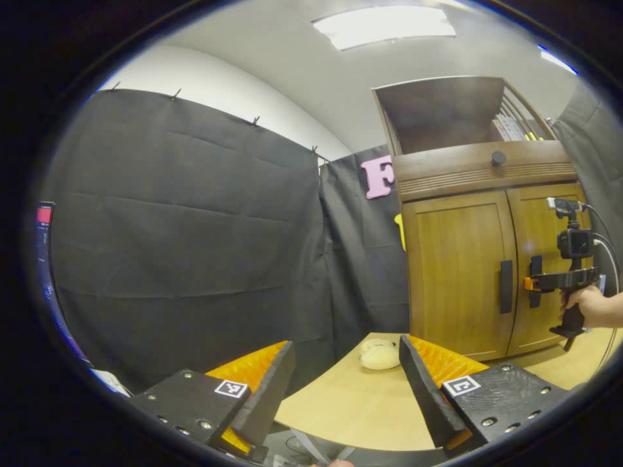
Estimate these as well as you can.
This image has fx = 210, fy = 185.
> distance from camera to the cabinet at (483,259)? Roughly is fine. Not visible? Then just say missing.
~0.23m
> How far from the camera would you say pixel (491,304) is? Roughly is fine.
~0.21m
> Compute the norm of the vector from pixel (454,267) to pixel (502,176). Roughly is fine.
~0.19m
